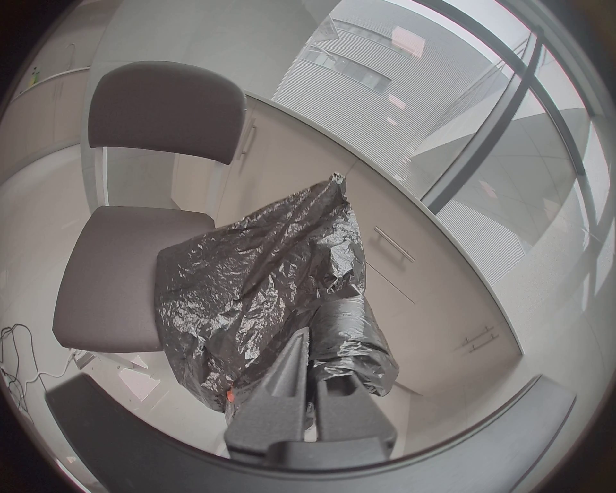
- camera range to the point at x=328, y=137 (mm): 392
- the point at x=438, y=255 camera range (mm): 402
- the point at x=432, y=281 camera distance (mm): 439
- viewer distance to the point at x=244, y=113 (mm): 315
